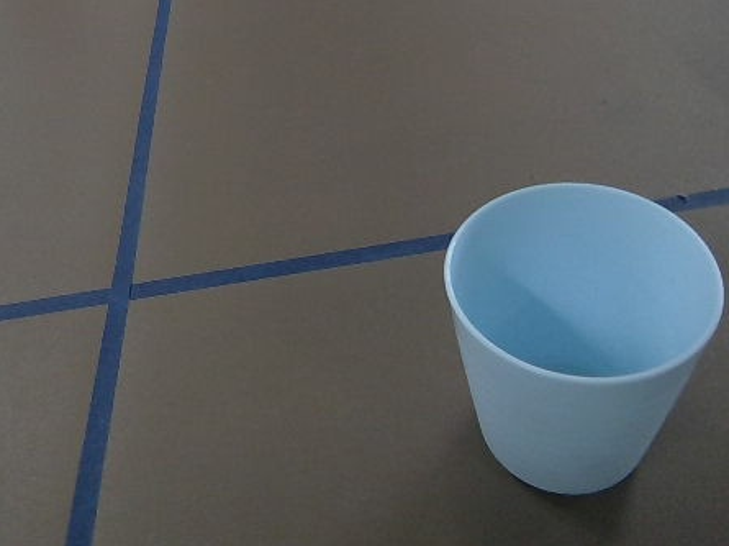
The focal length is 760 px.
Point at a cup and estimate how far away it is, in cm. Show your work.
Location: (585, 292)
Edges: (558, 184), (630, 473)
Size in the image = √((630 − 558)² + (473 − 184)²) = 298 px
True size ≈ 9.9 cm
Distance from the camera = focal length × true size / size in the image = 760 × 9.9 / 298 = 25.2 cm
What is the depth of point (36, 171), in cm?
44.8
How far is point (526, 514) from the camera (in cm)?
25.8
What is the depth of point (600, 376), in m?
0.281
